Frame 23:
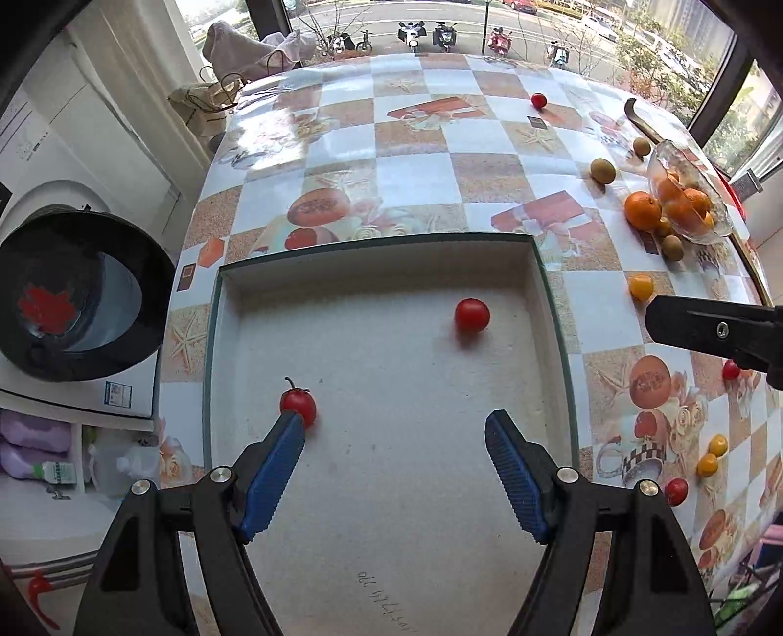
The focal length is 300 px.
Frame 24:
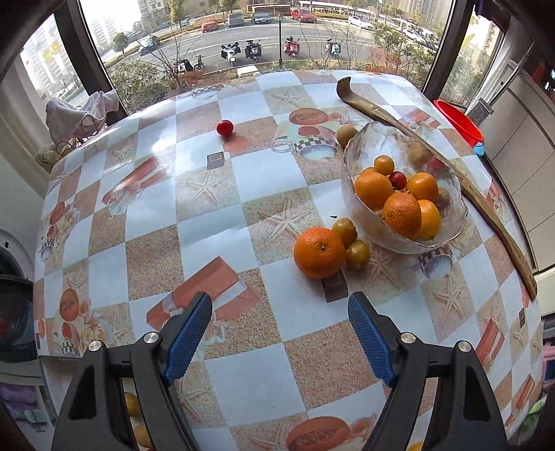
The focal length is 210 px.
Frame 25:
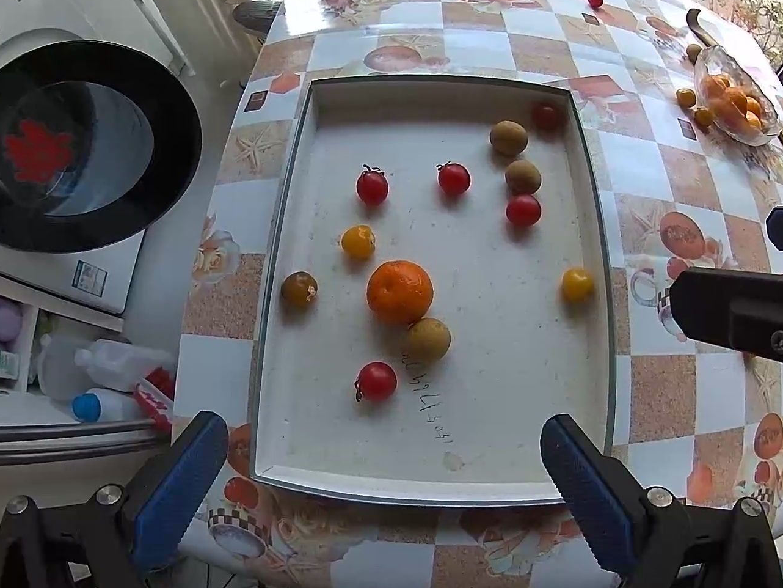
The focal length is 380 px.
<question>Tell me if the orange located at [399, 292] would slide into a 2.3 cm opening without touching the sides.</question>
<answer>no</answer>
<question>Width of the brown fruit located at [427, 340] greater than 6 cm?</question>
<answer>no</answer>
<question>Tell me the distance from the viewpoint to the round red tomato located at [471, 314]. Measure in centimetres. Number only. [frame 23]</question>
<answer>17.2</answer>
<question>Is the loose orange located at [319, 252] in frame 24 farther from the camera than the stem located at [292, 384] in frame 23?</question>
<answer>no</answer>
